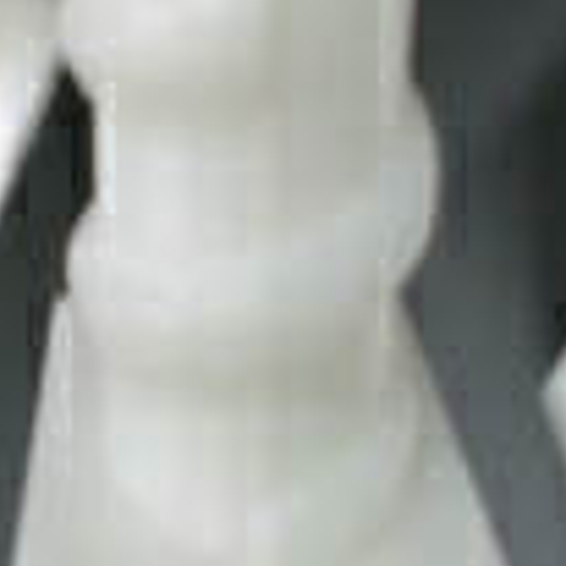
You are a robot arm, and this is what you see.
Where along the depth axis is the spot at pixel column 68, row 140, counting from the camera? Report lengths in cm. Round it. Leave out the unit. 13
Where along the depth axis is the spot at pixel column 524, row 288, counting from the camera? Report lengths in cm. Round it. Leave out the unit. 14
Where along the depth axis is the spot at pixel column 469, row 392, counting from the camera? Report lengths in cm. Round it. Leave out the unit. 14
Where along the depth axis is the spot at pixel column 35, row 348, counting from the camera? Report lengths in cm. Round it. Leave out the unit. 14
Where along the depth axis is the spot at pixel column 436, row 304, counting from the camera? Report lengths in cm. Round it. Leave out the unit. 14
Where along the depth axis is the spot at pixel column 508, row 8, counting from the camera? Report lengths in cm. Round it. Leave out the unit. 13
